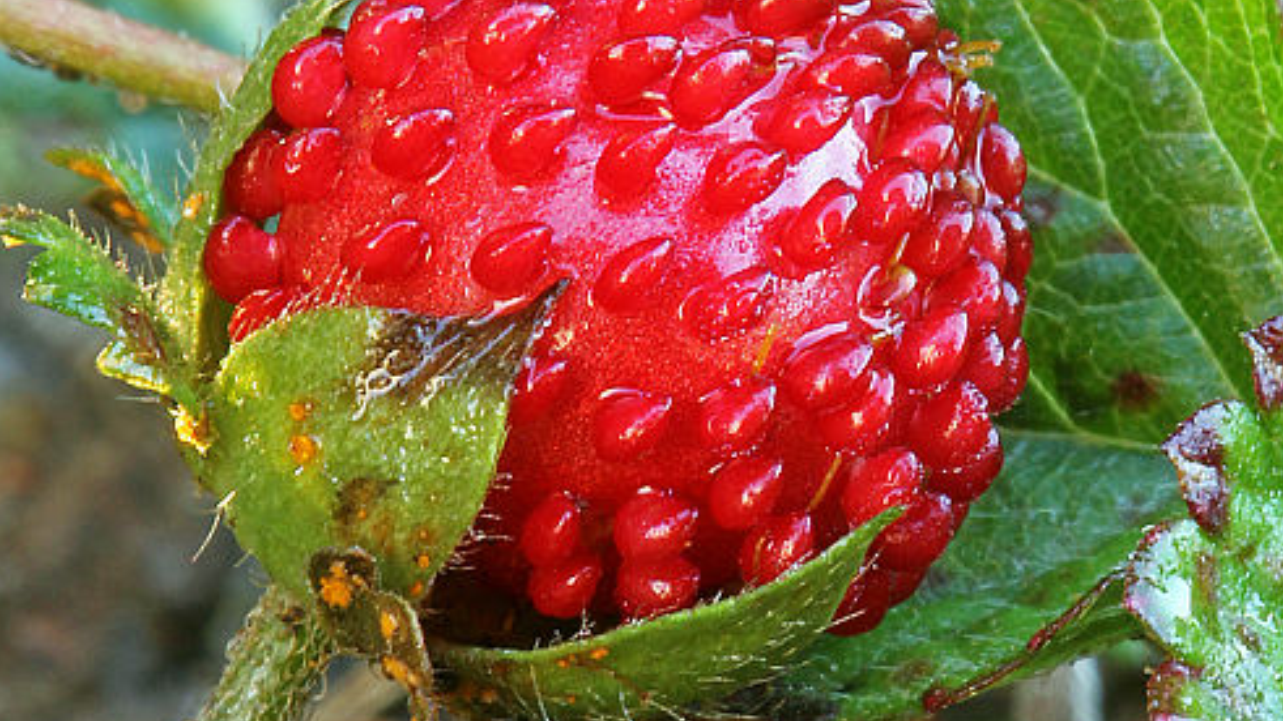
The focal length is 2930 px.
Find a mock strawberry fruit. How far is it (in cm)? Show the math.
Pixel: (667, 241)
Edges: (361, 6), (981, 484)
Span in the image = √((981 − 361)² + (484 − 6)²) = 783 px
Physical span ≈ 1.1 cm
Distance = focal length × physical span / span in the image = 2930 × 1.1 / 783 = 4.1 cm
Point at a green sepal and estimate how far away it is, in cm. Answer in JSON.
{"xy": [228, 137], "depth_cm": 4.4}
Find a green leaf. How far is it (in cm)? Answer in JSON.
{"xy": [1122, 272], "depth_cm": 4.9}
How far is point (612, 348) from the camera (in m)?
0.043
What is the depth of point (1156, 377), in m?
0.049
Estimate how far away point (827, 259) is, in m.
0.043
